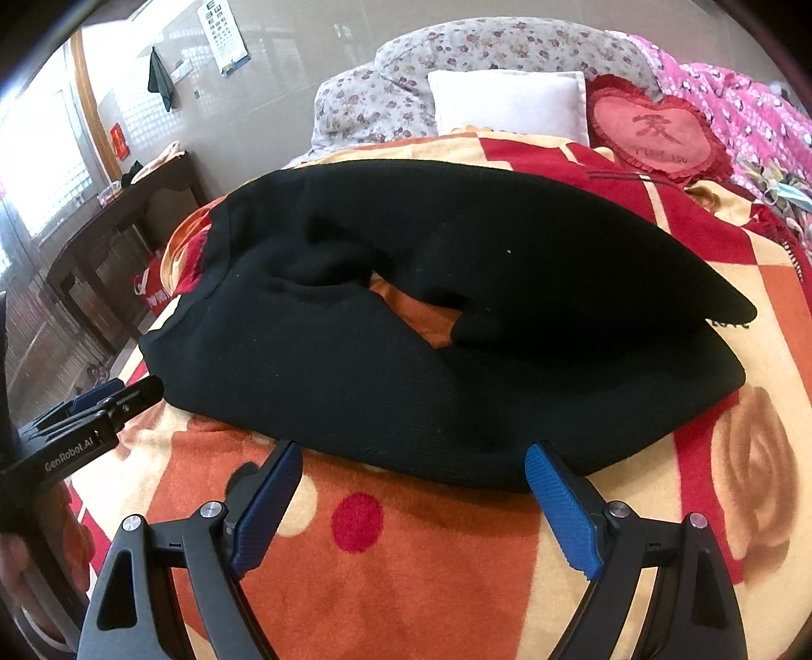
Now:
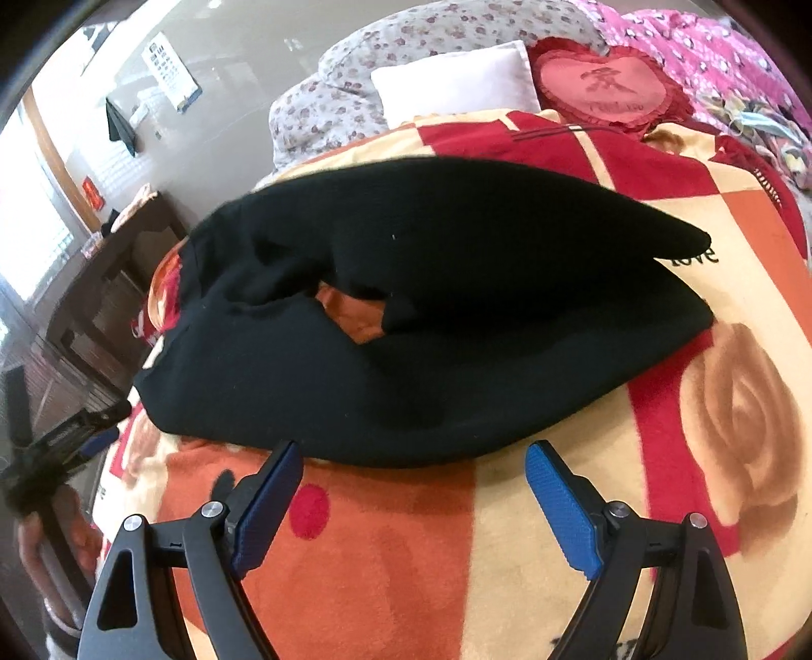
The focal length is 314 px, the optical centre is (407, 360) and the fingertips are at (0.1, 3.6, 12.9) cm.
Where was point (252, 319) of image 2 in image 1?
[298, 300]
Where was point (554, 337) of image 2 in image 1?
[620, 377]
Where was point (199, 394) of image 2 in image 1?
[225, 373]
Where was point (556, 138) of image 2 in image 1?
[628, 184]
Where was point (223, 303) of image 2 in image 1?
[261, 277]
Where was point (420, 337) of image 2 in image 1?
[489, 355]
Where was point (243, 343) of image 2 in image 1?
[287, 326]
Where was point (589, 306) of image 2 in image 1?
[650, 354]
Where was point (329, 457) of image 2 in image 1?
[387, 466]
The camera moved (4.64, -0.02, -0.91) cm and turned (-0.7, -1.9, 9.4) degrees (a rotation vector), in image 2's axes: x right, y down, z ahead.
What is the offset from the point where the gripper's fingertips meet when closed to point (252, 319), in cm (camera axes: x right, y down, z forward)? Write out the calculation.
In image 1: (298, 300)
Lens distortion: too large to triangulate
Estimated depth ≈ 23.1 cm
Right of the camera ≈ -12.6 cm
Down from the camera ≈ -3.3 cm
Offset = (right, down, depth) − fingertips = (-12.6, -3.3, 23.1) − (0.1, 3.6, 12.9) = (-12.7, -6.9, 10.2) cm
Would closing now pinch that exact spot? no
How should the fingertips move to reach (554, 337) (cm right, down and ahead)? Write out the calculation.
In image 1: (620, 377)
Lens distortion: too large to triangulate
Estimated depth ≈ 15.3 cm
Right of the camera ≈ 7.7 cm
Down from the camera ≈ -1.2 cm
Offset = (right, down, depth) − fingertips = (7.7, -1.2, 15.3) − (0.1, 3.6, 12.9) = (7.6, -4.8, 2.4) cm
Would closing now pinch that exact spot? no
